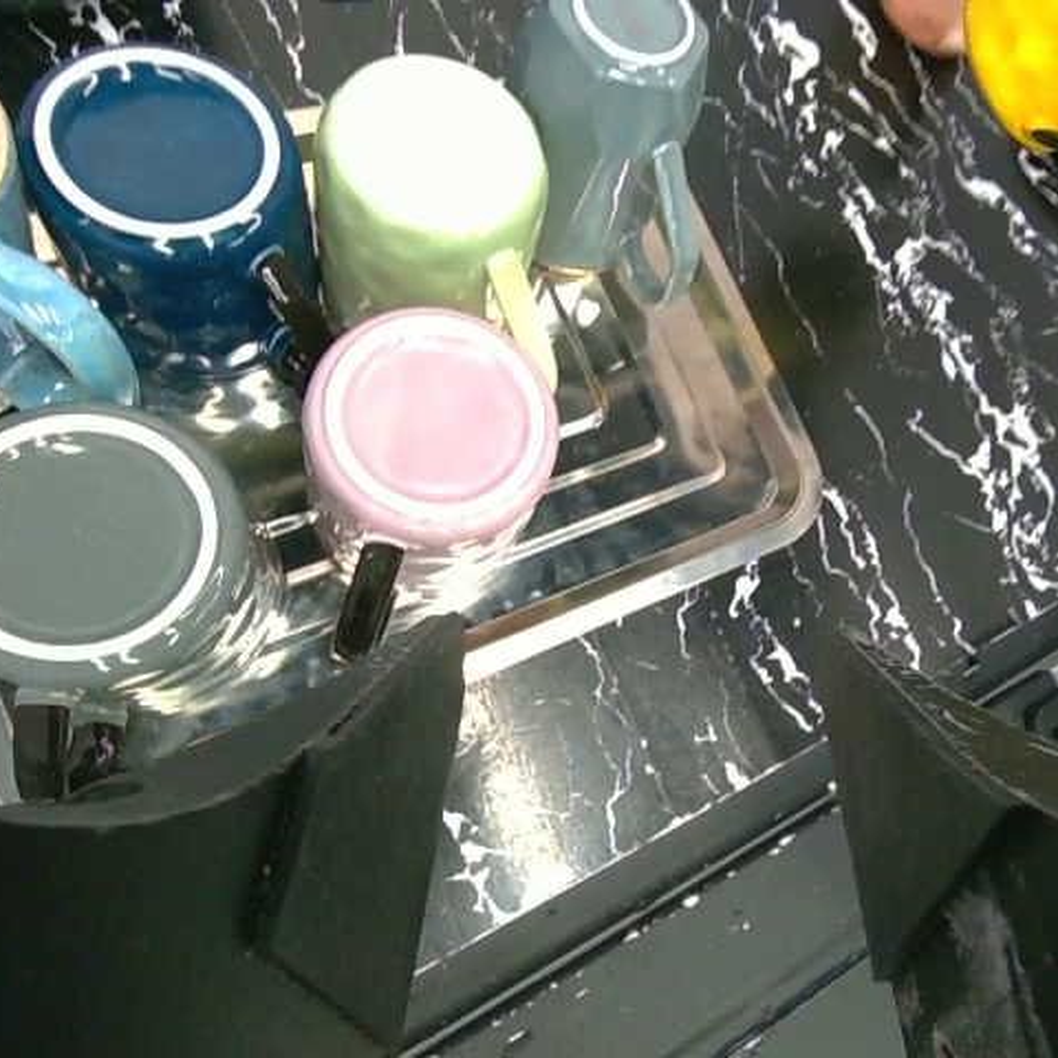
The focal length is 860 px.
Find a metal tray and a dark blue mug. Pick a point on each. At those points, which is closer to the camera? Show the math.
Metal tray: pixel (686, 479), depth: about 39.9 cm
Dark blue mug: pixel (162, 166), depth: about 27.2 cm
Compare the depths: 27.2 < 39.9
Closer: dark blue mug
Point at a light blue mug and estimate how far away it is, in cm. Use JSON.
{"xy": [65, 347], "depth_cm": 24.6}
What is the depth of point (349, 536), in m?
0.29
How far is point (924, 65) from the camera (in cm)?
52.3
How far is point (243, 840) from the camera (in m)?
0.07
